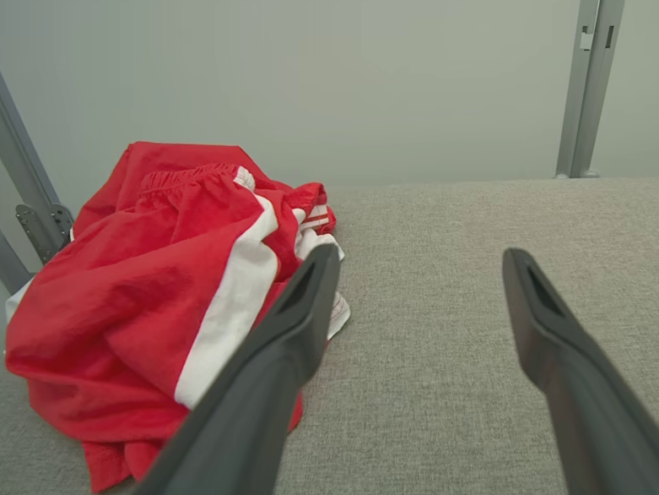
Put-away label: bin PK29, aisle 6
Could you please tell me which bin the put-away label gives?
PK29
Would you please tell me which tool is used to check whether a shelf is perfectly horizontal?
A spirit level
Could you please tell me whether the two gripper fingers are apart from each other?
Yes, they are apart.
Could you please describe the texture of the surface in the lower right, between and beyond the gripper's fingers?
Woven, speckled fabric
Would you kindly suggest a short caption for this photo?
Crumpled clothing beside an open gripper
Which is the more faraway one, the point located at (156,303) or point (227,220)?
point (227,220)
